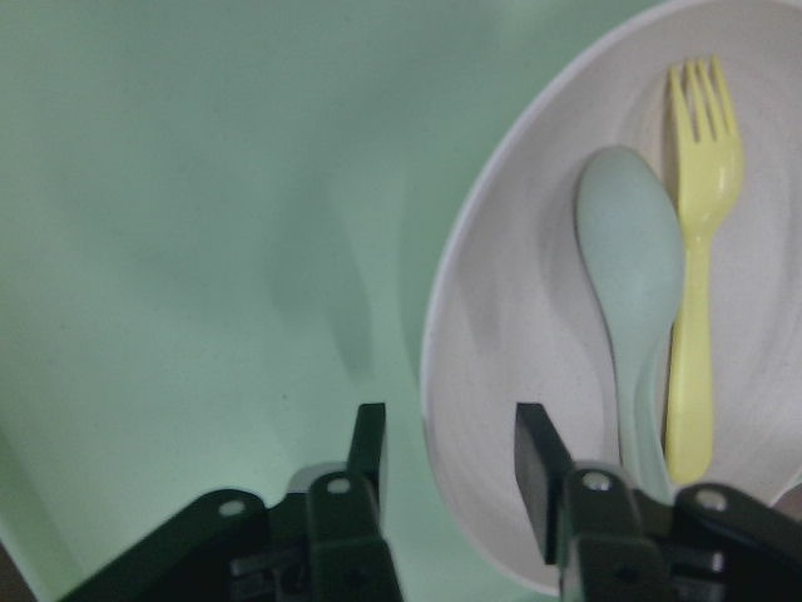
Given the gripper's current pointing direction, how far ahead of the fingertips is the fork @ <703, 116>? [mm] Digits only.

37

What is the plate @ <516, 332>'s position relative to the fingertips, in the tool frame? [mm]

22 right, 21 up, 36 forward

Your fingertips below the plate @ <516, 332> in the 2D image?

yes

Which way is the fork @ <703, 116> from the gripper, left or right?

right

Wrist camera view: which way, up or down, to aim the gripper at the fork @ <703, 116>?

up

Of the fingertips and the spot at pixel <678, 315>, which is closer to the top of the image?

the spot at pixel <678, 315>

